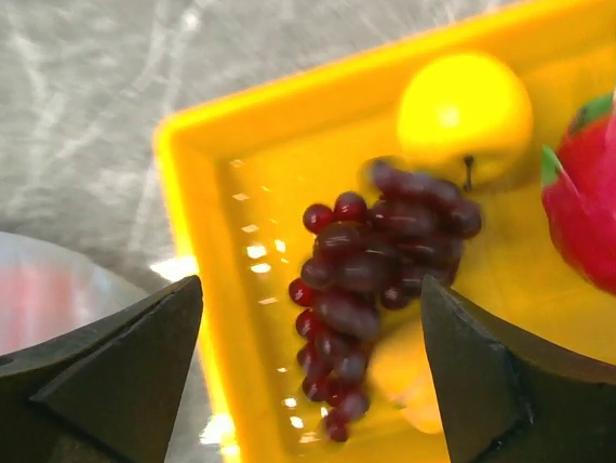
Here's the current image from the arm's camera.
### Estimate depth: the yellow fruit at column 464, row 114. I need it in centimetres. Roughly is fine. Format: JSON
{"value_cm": 23}

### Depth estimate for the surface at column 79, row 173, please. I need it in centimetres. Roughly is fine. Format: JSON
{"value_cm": 35}

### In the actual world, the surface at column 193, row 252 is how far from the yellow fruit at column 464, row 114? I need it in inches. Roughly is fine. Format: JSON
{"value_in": 7}

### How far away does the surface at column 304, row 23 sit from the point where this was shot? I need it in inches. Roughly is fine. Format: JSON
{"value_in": 13}

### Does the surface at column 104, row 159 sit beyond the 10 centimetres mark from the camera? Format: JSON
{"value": true}

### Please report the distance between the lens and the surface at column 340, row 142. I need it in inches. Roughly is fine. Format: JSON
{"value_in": 12}

